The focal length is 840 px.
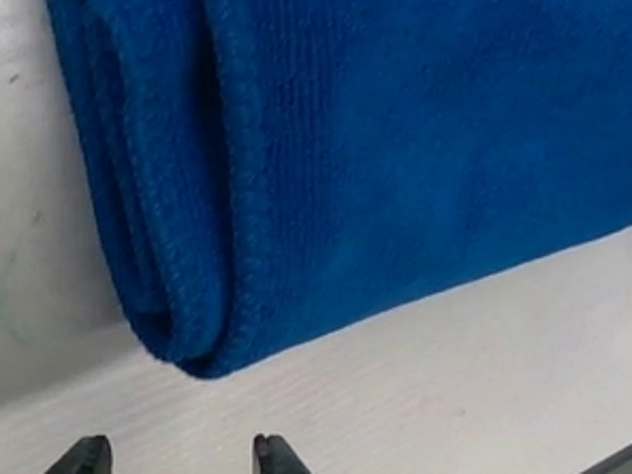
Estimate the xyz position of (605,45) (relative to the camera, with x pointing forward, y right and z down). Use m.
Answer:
(0.148, 0.048, -0.032)

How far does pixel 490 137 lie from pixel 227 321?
0.178 ft

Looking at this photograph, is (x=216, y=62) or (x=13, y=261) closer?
(x=216, y=62)

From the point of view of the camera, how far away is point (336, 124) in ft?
0.418

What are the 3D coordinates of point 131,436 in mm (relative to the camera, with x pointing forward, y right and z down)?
(175, -40, 43)

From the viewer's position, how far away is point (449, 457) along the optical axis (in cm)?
24.2

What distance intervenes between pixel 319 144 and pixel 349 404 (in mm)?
99

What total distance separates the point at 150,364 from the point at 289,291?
0.161ft

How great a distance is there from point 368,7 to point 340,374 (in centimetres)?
10.2

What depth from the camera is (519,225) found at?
0.531 feet

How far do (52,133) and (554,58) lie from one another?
8.4 cm

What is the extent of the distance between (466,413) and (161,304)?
0.416 feet

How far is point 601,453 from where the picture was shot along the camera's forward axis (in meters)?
0.288

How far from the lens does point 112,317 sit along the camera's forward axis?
16.0cm

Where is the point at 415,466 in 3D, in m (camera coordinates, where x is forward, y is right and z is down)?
(0.234, 0.028, 0.065)

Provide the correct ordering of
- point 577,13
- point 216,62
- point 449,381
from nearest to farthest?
point 216,62 → point 577,13 → point 449,381

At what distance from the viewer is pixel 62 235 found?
0.148 metres

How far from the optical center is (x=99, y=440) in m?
0.136

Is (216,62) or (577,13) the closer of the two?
(216,62)

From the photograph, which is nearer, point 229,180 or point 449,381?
point 229,180

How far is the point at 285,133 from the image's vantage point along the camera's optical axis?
4.85 inches

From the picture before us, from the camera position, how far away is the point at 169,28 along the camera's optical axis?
0.115m

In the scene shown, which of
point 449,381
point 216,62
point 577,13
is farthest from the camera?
point 449,381
